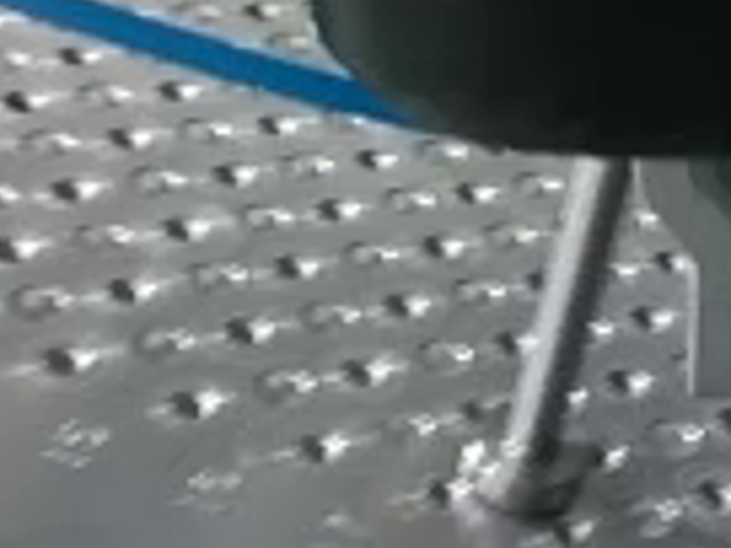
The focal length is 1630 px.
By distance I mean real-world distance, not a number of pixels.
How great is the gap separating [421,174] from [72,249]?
7.0cm

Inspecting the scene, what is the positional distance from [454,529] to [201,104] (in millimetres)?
117

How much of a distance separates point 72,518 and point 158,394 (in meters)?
0.03

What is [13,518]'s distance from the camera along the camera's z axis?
23.0 cm

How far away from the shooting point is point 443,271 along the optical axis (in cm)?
29.2

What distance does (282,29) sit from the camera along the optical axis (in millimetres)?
352

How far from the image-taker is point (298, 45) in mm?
347

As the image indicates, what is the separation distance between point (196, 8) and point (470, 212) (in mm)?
84

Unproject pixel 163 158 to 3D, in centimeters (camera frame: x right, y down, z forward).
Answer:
(-3.6, -2.1, 30.6)

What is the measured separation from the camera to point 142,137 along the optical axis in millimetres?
312

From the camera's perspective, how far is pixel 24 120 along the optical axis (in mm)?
309

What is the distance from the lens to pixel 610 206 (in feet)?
0.72

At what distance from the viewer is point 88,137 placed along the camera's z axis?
0.31 meters

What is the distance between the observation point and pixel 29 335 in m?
0.26

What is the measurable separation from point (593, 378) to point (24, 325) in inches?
3.58

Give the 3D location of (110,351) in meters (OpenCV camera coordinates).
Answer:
(-0.038, 0.012, 0.261)

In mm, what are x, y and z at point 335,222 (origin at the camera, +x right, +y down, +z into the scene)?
(-5, -9, 299)
